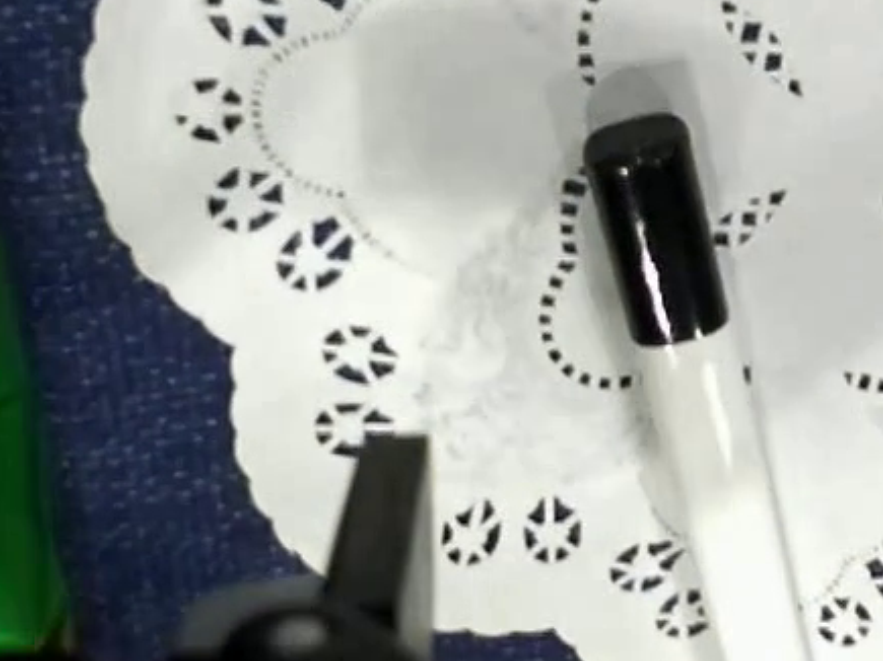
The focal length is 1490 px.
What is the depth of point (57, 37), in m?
0.231
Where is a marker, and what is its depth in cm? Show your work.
Pixel: (711, 465)
Opposite edges: (666, 461), (760, 437)
Size in pixels = √((760 - 666)² + (461 - 437)²) = 97 px
Real size ≈ 1.7 cm
Depth = focal length × real size / size in pixels = 1490 × 1.7 / 97 = 26.1 cm
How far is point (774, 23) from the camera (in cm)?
24.2
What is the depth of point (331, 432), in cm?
26.2
